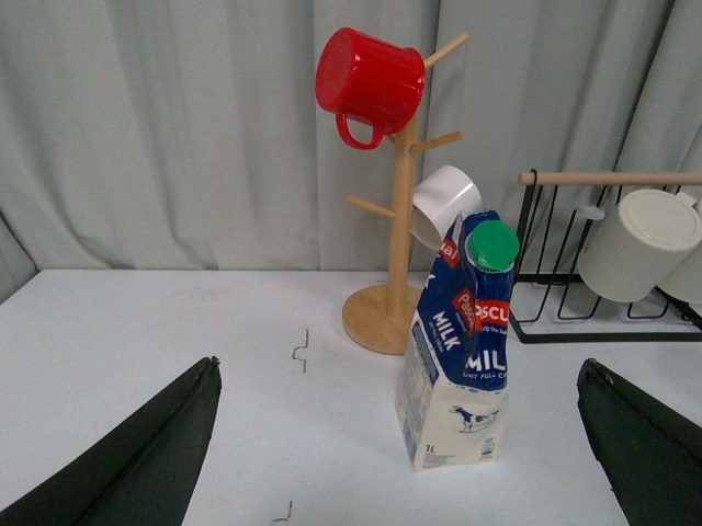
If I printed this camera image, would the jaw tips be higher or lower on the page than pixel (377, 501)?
higher
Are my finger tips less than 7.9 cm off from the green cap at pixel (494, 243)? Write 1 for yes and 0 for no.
0
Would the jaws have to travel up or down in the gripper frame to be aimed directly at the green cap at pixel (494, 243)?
down
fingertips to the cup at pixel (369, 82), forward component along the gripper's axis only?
279 mm
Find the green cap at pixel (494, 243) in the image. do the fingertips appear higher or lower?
lower
